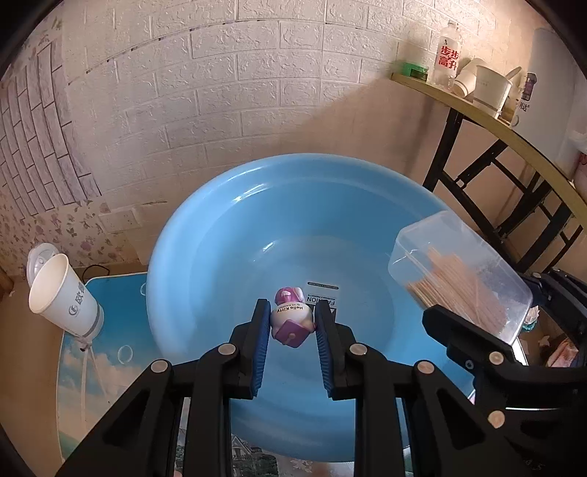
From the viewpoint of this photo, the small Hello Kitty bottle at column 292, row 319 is 0.106 metres away.
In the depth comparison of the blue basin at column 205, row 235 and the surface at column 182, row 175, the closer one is the blue basin at column 205, row 235.
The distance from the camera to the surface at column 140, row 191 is 0.566 metres.
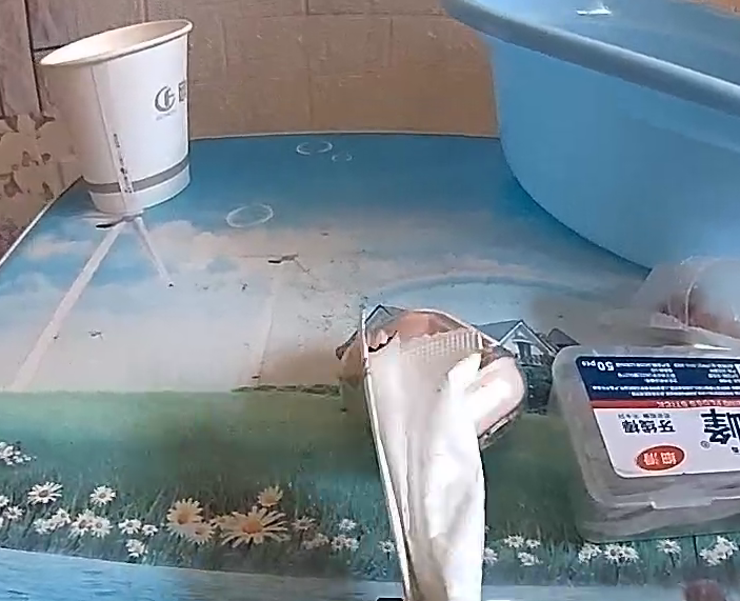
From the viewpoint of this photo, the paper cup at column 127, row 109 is 0.276 metres away.
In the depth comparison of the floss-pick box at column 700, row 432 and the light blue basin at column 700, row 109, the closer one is the floss-pick box.
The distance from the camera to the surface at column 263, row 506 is 0.163 metres.
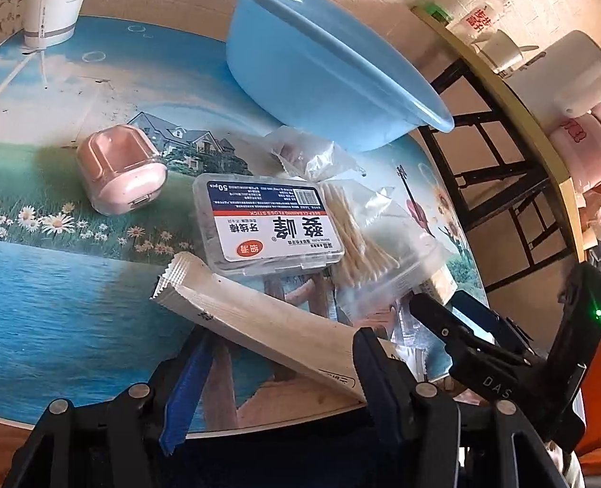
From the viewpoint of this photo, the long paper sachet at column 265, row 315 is 0.120 metres away.
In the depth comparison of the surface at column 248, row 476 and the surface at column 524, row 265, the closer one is the surface at column 248, row 476.
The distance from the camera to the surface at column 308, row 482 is 0.110 metres.
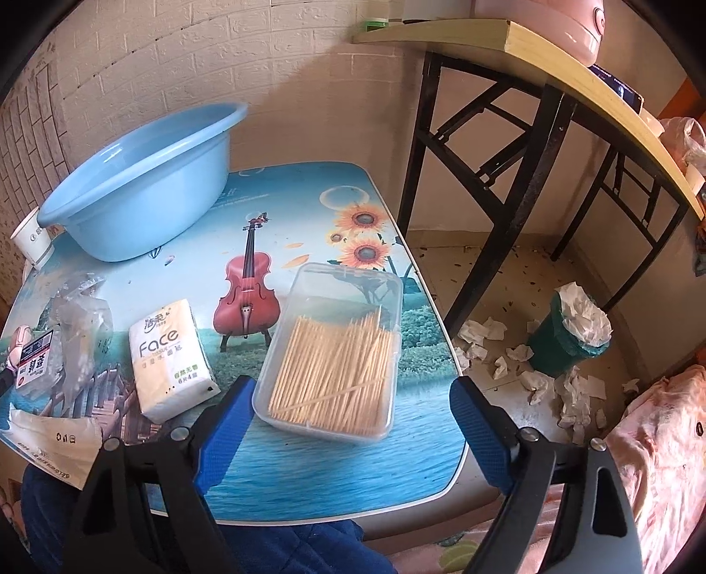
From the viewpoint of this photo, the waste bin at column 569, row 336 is 0.555 metres away.
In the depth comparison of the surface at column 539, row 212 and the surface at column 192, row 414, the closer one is the surface at column 192, row 414.
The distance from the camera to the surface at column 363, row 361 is 0.144 metres.
